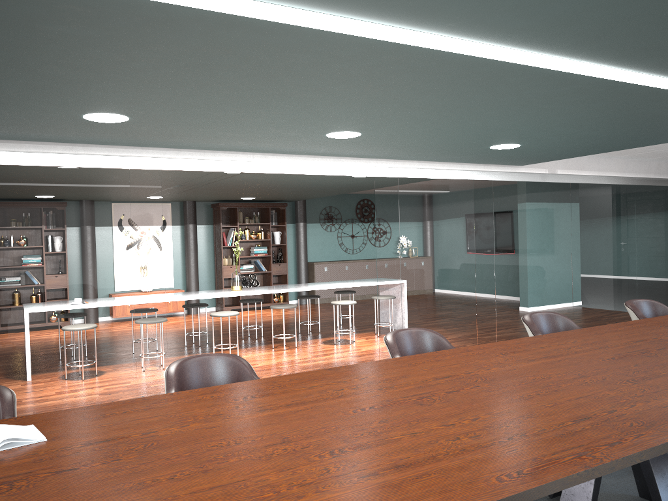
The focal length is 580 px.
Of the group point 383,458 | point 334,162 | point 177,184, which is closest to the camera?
point 383,458

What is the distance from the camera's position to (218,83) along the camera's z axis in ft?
8.79

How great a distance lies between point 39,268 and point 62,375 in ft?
2.62

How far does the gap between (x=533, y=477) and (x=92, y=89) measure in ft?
8.07

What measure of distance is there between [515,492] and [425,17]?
1473 mm

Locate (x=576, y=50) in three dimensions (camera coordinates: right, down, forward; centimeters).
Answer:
(98, -81, 234)

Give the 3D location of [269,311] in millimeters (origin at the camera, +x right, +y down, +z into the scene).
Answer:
(-1162, 1103, 10464)

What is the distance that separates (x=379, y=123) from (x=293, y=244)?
7.98 m

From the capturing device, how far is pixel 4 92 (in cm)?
273

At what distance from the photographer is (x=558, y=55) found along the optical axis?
239 cm

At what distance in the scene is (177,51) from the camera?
7.24 ft

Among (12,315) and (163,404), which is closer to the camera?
(163,404)

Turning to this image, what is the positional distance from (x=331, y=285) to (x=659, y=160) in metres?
4.65

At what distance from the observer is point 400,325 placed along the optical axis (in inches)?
226

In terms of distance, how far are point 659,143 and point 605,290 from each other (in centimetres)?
279

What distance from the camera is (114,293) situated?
4401 millimetres

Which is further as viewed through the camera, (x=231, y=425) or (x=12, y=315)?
(x=12, y=315)

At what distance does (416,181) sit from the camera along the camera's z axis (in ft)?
19.1

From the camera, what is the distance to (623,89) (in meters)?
3.01

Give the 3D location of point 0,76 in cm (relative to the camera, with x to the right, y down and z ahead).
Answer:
(-142, -74, 247)

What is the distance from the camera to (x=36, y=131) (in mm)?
3669

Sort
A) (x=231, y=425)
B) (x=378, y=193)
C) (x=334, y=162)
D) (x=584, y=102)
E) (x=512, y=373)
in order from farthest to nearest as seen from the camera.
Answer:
(x=378, y=193) → (x=334, y=162) → (x=584, y=102) → (x=512, y=373) → (x=231, y=425)

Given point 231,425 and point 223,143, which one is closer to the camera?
point 231,425
